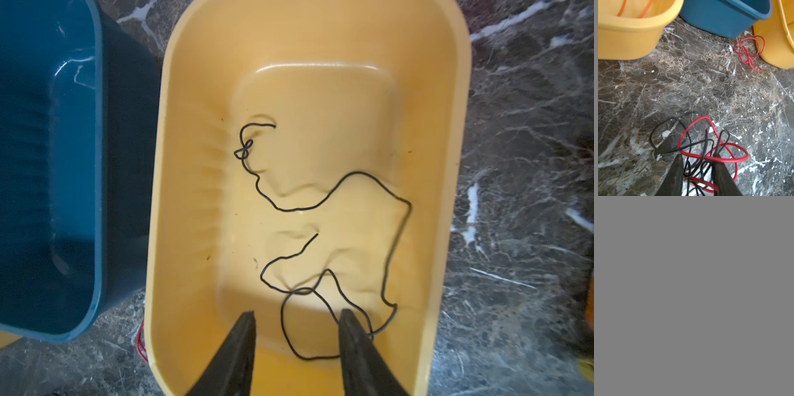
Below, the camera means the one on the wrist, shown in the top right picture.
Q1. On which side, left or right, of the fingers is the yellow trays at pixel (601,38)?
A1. That's left.

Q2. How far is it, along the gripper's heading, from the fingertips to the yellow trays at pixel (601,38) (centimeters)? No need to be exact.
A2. Approximately 2 centimeters.

